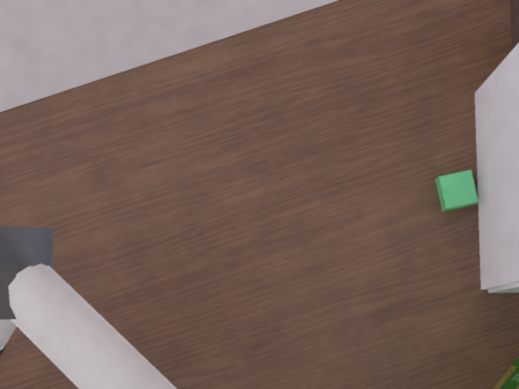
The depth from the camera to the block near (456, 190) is 1.74 m.
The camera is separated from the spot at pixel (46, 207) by 1.77 m.
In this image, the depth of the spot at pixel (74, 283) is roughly 1.77 m.
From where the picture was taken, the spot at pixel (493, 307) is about 1.76 m away.
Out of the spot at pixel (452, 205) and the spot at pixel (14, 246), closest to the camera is the spot at pixel (14, 246).
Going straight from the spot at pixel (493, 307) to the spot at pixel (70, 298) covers 0.56 m.
